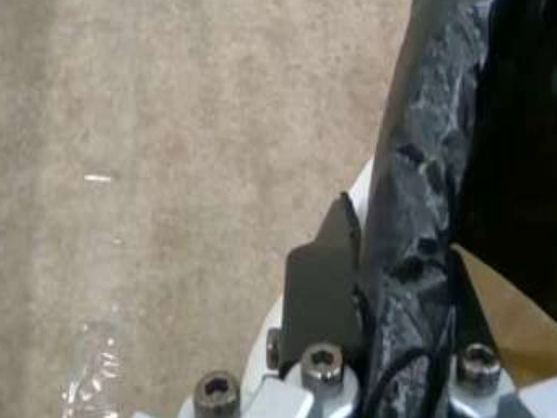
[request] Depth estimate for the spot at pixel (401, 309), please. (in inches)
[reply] about 4.1 in
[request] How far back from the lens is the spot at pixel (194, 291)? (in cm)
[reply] about 53.7 cm
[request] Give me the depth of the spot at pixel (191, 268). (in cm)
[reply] about 55.0 cm
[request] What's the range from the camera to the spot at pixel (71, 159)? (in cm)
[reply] about 59.7 cm
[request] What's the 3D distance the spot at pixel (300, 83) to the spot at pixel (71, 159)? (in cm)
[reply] about 27.7 cm
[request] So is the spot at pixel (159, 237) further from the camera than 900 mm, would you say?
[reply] no
